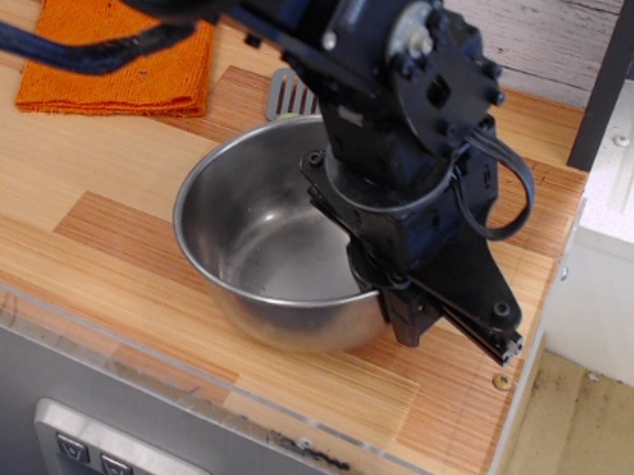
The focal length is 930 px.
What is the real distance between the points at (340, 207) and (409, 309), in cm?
4.3
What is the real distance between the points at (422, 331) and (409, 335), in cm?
1.4
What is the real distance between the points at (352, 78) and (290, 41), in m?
0.027
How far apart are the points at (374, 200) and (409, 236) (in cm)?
2.6
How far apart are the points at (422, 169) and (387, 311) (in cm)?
11.0
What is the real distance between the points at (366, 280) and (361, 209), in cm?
7.3
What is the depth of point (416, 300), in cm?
32.4
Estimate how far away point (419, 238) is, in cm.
30.5
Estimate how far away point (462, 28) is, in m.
0.268
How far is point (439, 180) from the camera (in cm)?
28.0
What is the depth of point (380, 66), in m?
0.228
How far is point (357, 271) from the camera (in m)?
0.349
